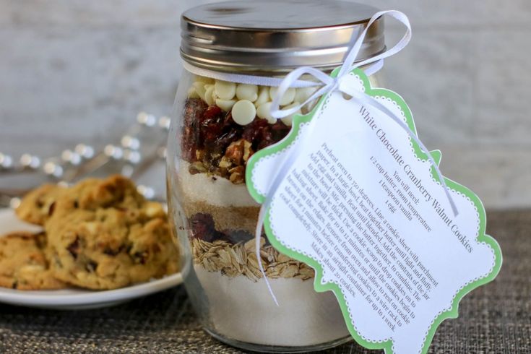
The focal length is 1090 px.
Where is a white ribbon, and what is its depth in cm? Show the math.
Position in the image: (323, 90)
Edges: (256, 253), (407, 19)
Apparent span = sqrt((407 - 256)^2 + (253 - 19)^2) = 278 px
Actual span ≈ 12.0 cm
Depth = focal length * actual span / apparent span = 1090 * 12.0 / 278 = 47.1 cm
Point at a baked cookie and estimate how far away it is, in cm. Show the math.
Position in the image: (110, 240)
Edges: (48, 240), (173, 242)
Apparent span = sqrt((173 - 48)^2 + (242 - 240)^2) = 125 px
Actual span ≈ 6.4 cm
Depth = focal length * actual span / apparent span = 1090 * 6.4 / 125 = 55.8 cm
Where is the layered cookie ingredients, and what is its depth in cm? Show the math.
Position in the image: (235, 219)
Edges: (205, 79), (274, 343)
Apparent span = sqrt((274 - 205)^2 + (343 - 79)^2) = 273 px
Actual span ≈ 12.5 cm
Depth = focal length * actual span / apparent span = 1090 * 12.5 / 273 = 49.9 cm
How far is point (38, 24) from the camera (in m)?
0.752
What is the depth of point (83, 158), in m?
0.757
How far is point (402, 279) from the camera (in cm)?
49.4
